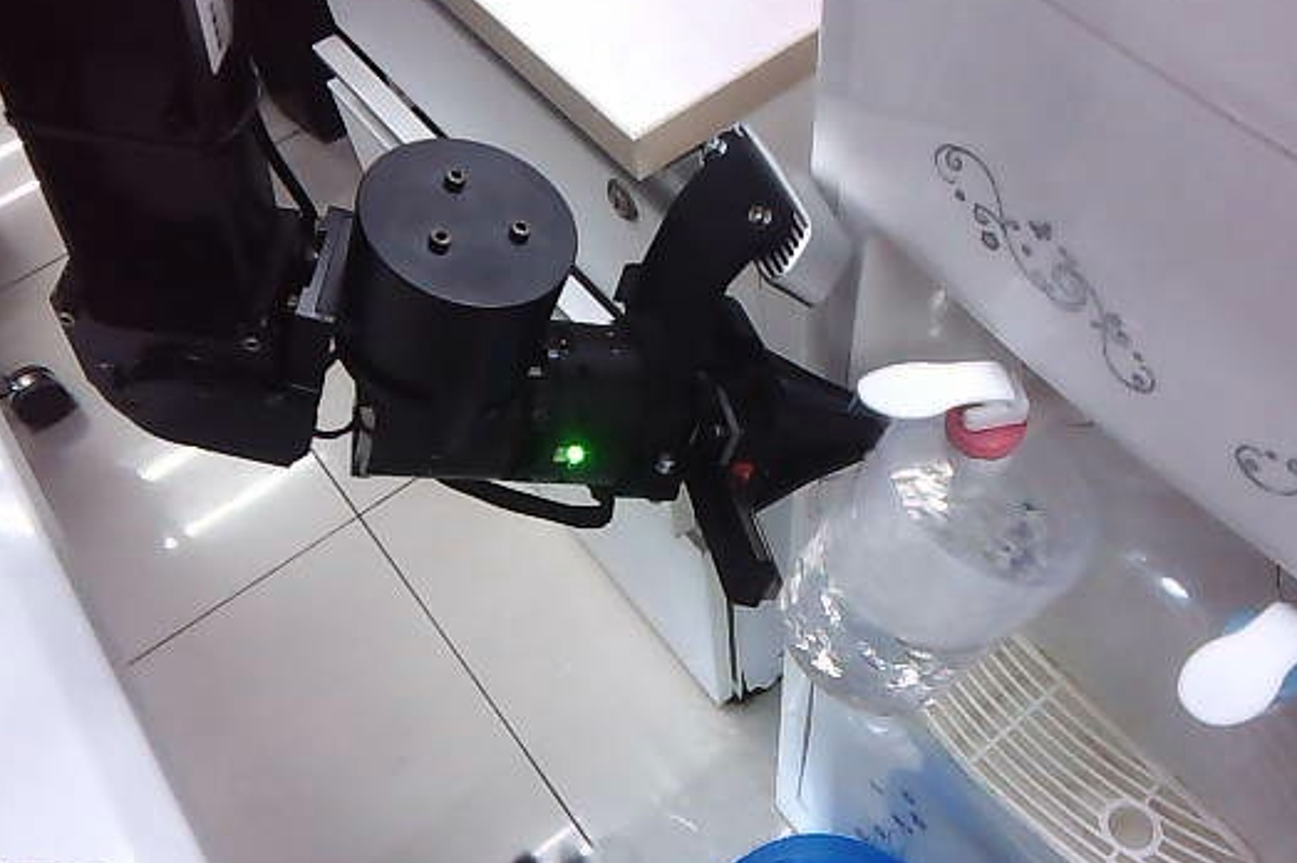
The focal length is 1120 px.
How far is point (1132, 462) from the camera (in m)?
0.36
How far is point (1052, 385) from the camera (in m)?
0.33
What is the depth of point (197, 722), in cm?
120.5
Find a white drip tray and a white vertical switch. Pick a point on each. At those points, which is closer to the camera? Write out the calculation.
White drip tray: at (1089, 777), depth ≈ 48.4 cm
White vertical switch: at (928, 385), depth ≈ 33.6 cm
Comparison: 33.6 < 48.4
Closer to the camera: white vertical switch
